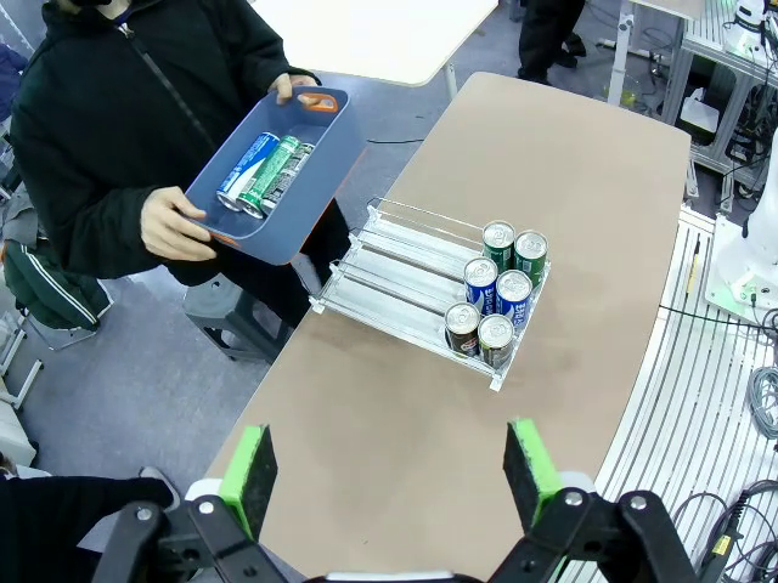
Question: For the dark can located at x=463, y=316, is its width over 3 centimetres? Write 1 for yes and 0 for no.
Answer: 1

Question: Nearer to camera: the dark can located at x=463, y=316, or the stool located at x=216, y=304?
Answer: The dark can.

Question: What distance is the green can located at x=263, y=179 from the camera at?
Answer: 67.0 centimetres.

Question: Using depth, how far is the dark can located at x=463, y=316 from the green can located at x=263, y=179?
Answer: 38.4 centimetres.

